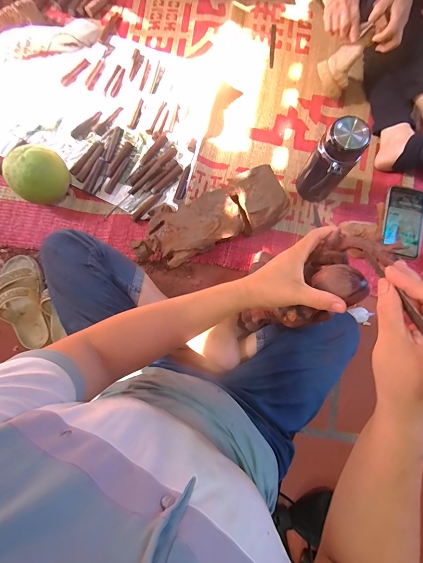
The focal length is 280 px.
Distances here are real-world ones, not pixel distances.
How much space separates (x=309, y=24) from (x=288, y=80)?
8.19 inches

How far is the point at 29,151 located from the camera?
0.65 metres

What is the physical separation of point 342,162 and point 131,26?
76.6 centimetres

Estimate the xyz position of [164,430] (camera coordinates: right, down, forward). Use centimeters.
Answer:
(-4.4, 14.0, 26.1)

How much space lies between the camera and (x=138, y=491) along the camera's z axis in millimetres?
203

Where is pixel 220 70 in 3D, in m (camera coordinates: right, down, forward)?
(0.026, -0.620, 0.815)

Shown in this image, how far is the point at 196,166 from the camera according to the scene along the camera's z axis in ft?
2.46

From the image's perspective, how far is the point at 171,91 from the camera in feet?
2.57

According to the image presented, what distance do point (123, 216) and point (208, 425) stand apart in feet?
1.89

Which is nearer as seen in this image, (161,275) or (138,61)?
(161,275)

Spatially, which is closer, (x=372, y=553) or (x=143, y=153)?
(x=372, y=553)

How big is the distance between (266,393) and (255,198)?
433 millimetres

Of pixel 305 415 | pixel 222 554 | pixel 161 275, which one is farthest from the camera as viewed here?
pixel 161 275

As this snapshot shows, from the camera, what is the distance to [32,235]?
0.73 m

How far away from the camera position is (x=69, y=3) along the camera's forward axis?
0.82m

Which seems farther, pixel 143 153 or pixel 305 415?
pixel 143 153

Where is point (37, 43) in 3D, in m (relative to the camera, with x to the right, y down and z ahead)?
(-0.481, -0.661, 0.770)

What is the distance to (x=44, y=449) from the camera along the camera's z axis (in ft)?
0.63

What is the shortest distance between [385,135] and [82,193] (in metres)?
0.84

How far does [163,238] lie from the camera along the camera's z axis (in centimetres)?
64.7

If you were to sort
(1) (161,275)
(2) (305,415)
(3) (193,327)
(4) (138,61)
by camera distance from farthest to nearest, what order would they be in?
(4) (138,61) > (1) (161,275) > (2) (305,415) > (3) (193,327)

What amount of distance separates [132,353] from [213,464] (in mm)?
147

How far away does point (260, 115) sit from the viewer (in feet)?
2.64
